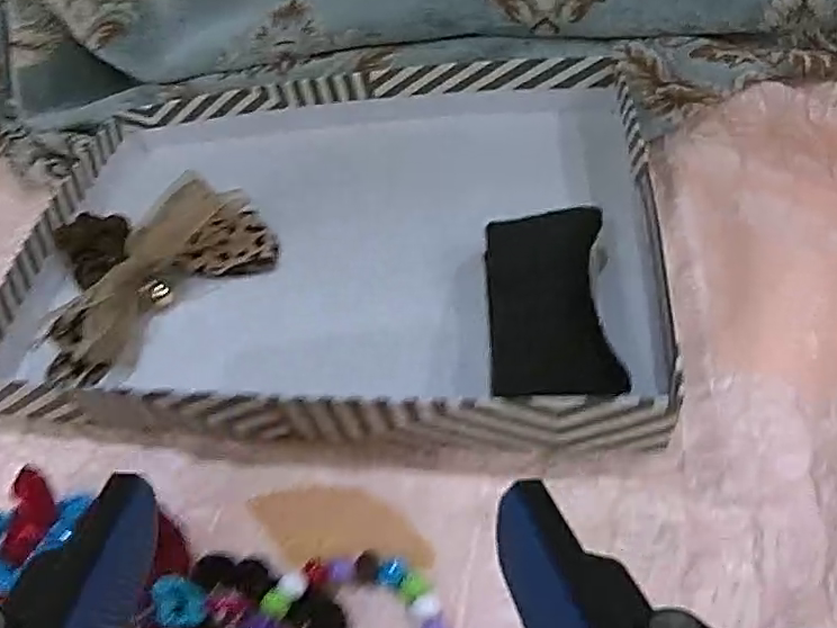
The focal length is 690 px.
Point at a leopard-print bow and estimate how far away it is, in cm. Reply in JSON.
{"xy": [128, 270], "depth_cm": 34.1}
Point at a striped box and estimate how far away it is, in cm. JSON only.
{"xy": [554, 423], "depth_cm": 22.6}
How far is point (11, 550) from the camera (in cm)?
25.2
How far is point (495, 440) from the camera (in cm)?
24.1
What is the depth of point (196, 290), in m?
0.354
